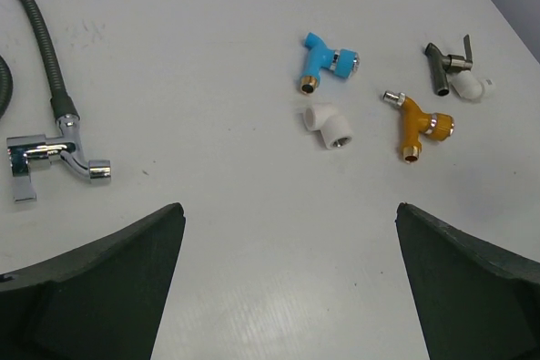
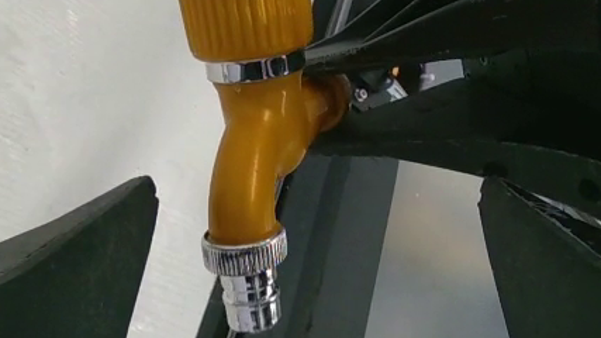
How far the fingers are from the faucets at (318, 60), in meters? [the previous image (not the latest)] ~0.385 metres.
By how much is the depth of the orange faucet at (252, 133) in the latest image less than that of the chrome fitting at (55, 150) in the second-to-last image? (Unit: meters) 0.167 metres.
